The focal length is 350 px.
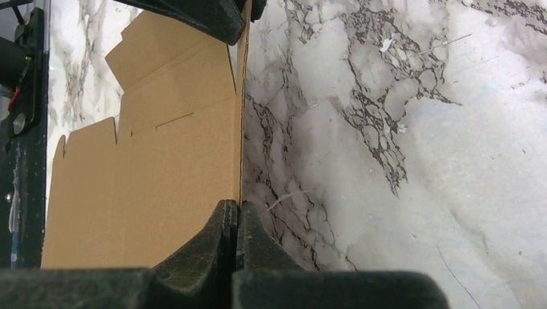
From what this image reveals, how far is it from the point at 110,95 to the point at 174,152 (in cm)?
18.2

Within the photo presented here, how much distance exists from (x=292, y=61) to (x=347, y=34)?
4.1 cm

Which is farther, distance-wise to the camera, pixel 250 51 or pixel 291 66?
pixel 250 51

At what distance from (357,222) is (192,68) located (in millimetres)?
144

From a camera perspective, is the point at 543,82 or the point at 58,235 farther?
the point at 58,235

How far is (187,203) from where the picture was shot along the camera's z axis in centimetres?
21.7

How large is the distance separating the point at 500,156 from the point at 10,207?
52.5cm

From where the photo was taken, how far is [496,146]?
0.179m

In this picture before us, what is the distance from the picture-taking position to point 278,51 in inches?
10.28

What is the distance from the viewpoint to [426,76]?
0.203 m

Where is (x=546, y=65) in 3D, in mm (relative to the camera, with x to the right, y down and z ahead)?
(132, -43, 176)

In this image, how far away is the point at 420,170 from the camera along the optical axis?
0.638 feet

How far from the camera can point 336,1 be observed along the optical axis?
24.5 centimetres

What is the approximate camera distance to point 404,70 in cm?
21.0

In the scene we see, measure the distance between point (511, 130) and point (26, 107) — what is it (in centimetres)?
53.3

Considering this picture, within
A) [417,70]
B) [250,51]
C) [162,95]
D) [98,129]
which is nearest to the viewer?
[417,70]

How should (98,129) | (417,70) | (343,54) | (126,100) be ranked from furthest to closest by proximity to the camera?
(98,129) → (126,100) → (343,54) → (417,70)

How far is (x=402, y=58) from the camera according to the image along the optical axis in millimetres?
213

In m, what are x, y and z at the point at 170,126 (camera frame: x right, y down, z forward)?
(-0.073, -0.019, 0.242)

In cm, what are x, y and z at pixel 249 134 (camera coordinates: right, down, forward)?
(-1.8, -1.4, 25.8)

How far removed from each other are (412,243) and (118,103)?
0.307 meters

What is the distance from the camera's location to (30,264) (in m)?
0.378

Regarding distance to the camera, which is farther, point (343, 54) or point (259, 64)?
point (259, 64)
